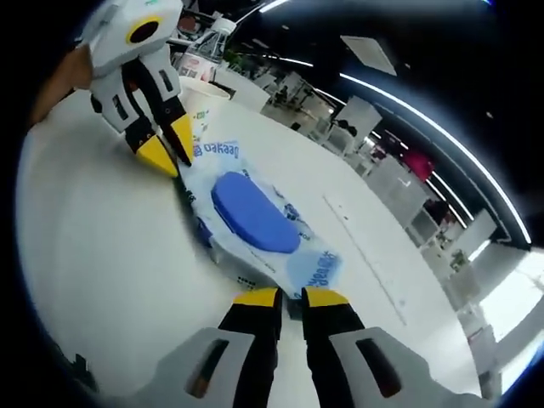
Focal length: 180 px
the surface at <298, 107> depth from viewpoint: 443.2 cm
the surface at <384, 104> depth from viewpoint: 378.2 cm
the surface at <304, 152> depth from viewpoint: 54.2 cm
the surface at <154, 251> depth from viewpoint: 9.8 cm
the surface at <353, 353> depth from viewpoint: 4.5 cm
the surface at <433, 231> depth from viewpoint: 184.8 cm
